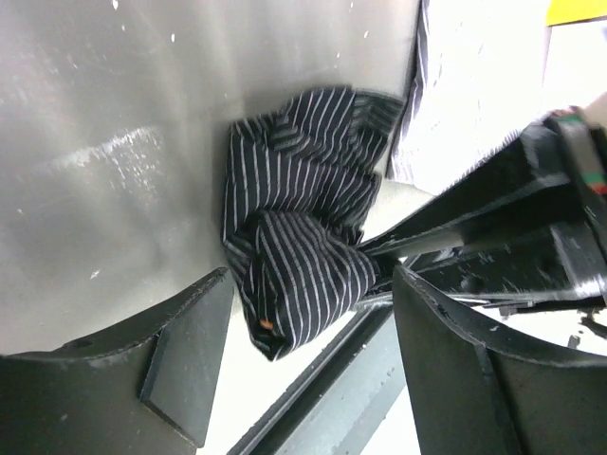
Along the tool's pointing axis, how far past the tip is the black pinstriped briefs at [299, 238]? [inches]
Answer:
~0.9 inches
